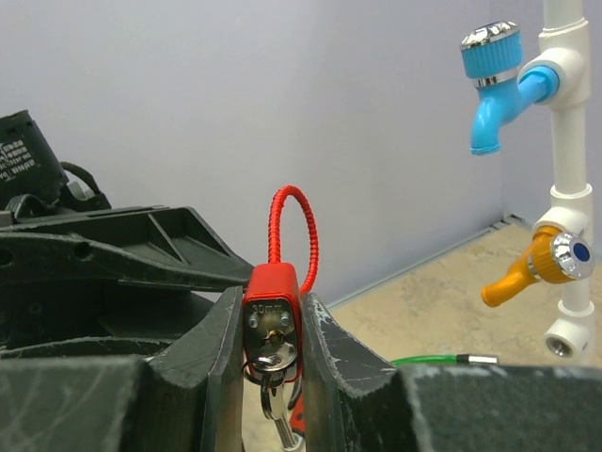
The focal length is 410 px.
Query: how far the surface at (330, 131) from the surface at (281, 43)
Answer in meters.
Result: About 0.182 meters
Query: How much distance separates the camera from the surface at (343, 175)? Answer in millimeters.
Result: About 834 millimeters
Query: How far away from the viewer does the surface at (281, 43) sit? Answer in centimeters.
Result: About 70.5 centimeters
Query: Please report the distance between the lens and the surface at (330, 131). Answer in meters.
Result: About 0.791 meters
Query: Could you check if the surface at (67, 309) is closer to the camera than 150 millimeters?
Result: No
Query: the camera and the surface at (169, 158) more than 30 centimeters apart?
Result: Yes
